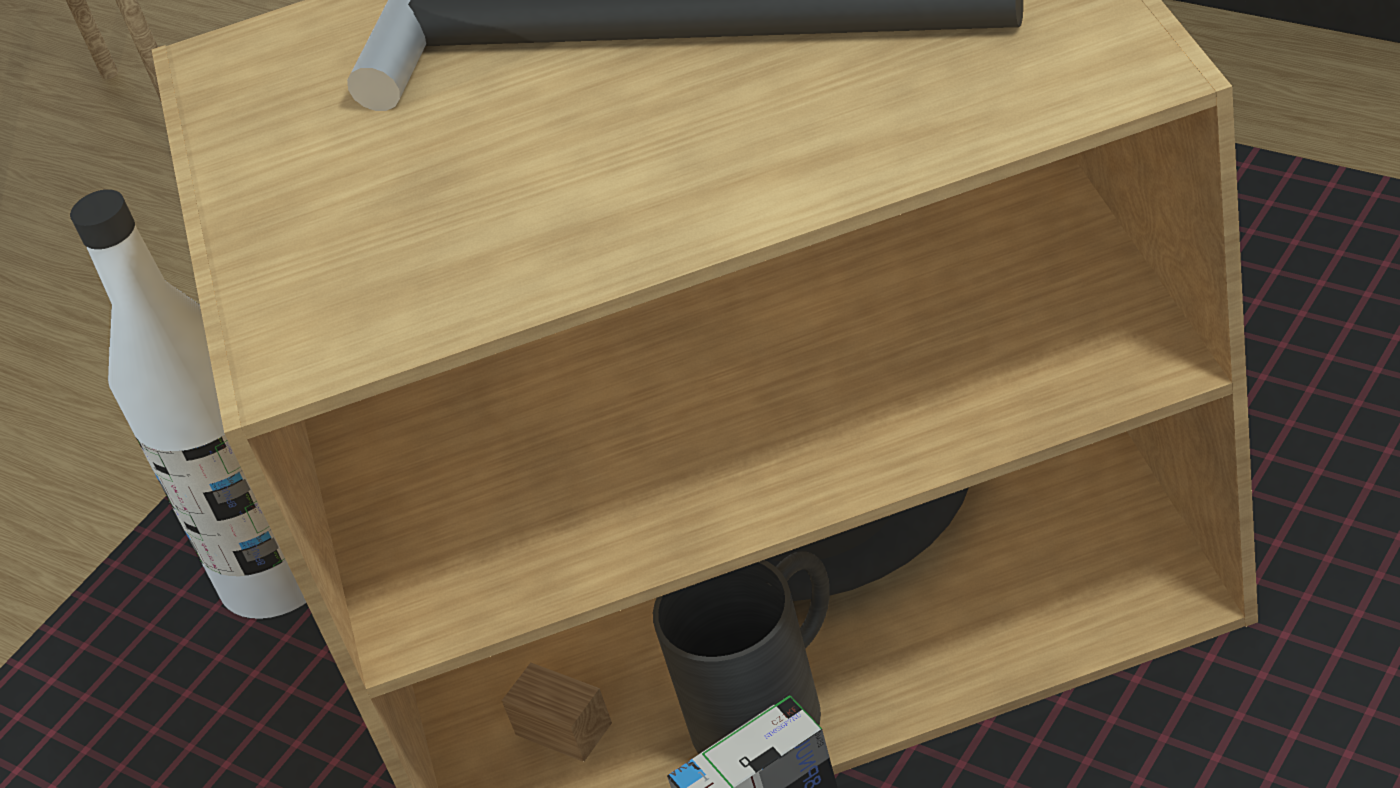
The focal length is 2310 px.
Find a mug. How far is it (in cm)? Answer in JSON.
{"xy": [736, 627], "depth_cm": 127.9}
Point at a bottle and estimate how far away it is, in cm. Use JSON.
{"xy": [181, 414], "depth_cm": 130.2}
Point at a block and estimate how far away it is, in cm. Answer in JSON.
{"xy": [557, 711], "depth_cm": 127.3}
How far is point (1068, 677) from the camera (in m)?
1.261
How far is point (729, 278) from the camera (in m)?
1.273
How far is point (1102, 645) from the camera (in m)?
1.271
